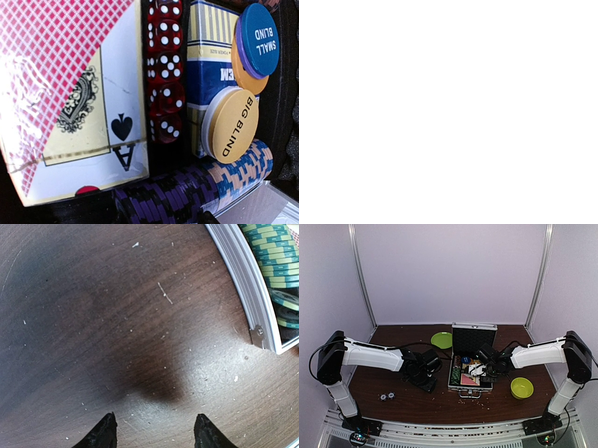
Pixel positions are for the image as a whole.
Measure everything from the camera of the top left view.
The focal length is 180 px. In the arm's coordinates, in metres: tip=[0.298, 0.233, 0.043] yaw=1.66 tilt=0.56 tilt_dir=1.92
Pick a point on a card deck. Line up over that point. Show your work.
Card deck: pixel (67, 79)
Going straight down, the gripper lands at: (162, 220)
Gap right in the picture ≈ -0.035 m
Gap up in the picture ≈ 0.079 m
Picture right, in the arm's axes = (cos(yaw), sin(yaw)) = (cos(1.66), sin(1.66)) = (-0.089, 0.996)
Picture up, in the arm's axes = (-sin(yaw), cos(yaw)) = (-0.996, -0.089)
Move = gap right × picture right + gap up × picture up = -0.035 × (-0.089, 0.996) + 0.079 × (-0.996, -0.089) = (-0.076, -0.042) m
Target = tip + move = (0.298, 0.233) + (-0.076, -0.042) = (0.222, 0.191) m
Length of the move = √((-0.076)² + (-0.042)²) = 0.087 m
Lined up before the move (within 0.02 m)? 0.087 ≥ 0.02, so no
